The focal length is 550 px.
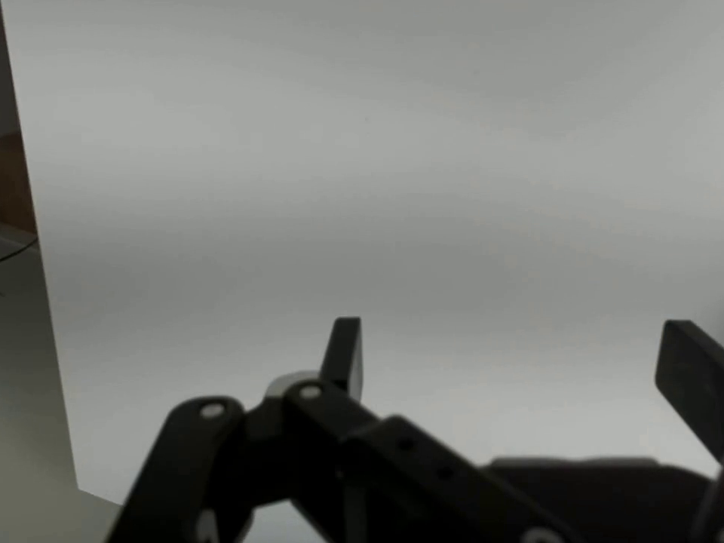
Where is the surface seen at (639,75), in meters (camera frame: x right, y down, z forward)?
(0.162, -0.114, 0.311)

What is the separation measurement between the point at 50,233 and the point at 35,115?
0.358ft

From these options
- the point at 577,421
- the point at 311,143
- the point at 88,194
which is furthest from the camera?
the point at 88,194

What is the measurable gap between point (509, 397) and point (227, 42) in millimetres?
339

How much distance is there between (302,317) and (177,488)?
38.6 centimetres

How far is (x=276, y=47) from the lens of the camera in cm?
37.5

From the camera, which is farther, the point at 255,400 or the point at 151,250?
the point at 255,400

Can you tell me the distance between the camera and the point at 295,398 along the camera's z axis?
114mm

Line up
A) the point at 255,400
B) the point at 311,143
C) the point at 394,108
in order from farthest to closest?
the point at 255,400, the point at 311,143, the point at 394,108

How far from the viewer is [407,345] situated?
45.4cm

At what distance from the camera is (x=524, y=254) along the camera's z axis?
0.385 meters

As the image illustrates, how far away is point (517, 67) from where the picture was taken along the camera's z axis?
1.086ft

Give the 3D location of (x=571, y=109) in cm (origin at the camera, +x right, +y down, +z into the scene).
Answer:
(12.9, -10.0, 33.2)

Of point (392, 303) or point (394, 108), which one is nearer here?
point (394, 108)

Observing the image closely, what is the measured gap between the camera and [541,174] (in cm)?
35.6

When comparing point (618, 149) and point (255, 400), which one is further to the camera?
point (255, 400)

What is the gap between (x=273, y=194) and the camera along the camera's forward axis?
0.429 metres

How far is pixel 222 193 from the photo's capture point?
444 mm

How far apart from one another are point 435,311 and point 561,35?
214mm

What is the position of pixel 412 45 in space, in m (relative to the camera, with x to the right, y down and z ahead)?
(0.032, -0.141, 0.345)

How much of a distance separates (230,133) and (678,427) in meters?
0.405

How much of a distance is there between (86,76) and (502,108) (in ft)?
1.017

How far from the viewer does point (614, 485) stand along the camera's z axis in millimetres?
87
